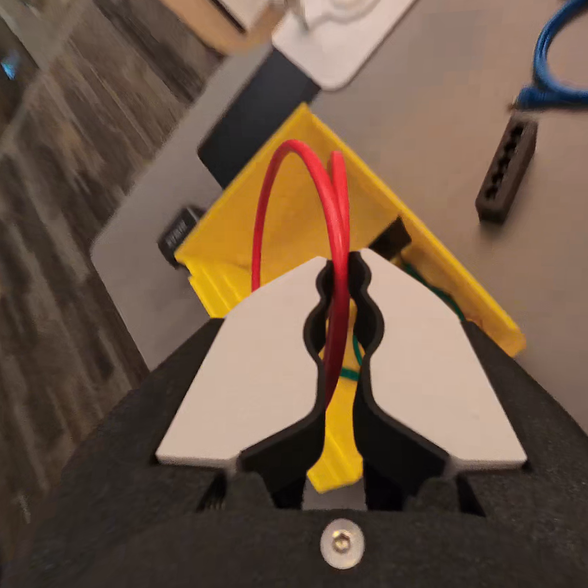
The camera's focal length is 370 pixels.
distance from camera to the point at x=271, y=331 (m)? 0.092 m.
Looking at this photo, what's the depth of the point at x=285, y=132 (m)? 0.367 m.
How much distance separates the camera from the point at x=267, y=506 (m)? 0.058 m.
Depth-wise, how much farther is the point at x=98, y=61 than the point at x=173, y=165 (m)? 1.512 m.
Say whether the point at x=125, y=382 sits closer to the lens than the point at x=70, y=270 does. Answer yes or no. Yes.
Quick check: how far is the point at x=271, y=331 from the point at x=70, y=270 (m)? 2.300 m.
